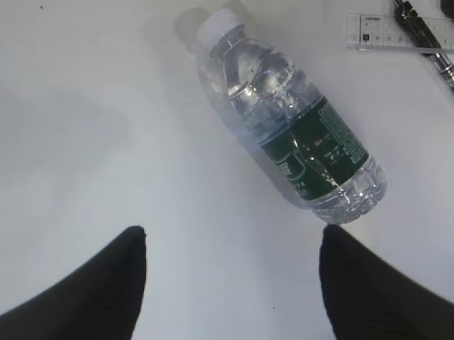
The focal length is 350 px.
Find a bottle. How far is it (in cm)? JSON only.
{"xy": [290, 134], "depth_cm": 24.0}
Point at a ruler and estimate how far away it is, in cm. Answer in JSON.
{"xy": [396, 31], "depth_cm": 29.6}
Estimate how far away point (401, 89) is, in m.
0.30
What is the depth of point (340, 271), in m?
0.10
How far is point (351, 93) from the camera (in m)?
0.30
